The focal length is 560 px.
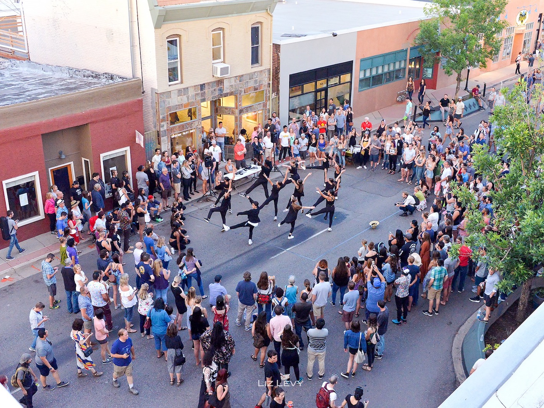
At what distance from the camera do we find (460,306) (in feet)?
45.9

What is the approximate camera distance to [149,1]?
1934 centimetres

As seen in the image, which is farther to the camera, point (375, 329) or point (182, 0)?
point (182, 0)

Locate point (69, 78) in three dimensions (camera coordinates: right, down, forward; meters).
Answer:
(-7.22, -4.47, 20.27)

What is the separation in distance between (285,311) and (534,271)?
522 centimetres

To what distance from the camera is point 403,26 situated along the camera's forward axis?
31344 millimetres

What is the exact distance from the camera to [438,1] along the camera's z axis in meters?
31.4

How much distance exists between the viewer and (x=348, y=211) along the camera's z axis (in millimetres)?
19254

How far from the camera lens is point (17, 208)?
16902 mm

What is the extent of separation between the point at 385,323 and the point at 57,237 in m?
10.6

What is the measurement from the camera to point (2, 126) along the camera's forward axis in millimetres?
15830

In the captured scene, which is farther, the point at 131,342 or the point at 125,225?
the point at 125,225

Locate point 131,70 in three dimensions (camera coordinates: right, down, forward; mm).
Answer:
(-5158, -4881, 20782)

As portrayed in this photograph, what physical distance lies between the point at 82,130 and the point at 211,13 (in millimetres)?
6759

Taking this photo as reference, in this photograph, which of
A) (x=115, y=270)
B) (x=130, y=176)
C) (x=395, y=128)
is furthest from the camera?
(x=395, y=128)

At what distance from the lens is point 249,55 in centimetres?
2350

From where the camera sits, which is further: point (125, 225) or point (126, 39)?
point (126, 39)

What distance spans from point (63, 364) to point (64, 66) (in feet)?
45.2

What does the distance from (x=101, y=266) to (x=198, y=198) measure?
24.1 feet

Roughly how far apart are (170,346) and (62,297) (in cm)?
484

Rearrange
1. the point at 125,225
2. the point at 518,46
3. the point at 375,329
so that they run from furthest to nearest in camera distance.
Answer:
the point at 518,46, the point at 125,225, the point at 375,329

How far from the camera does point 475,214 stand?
11506mm

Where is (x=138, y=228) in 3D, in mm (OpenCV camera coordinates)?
(-4119, 763, 17544)
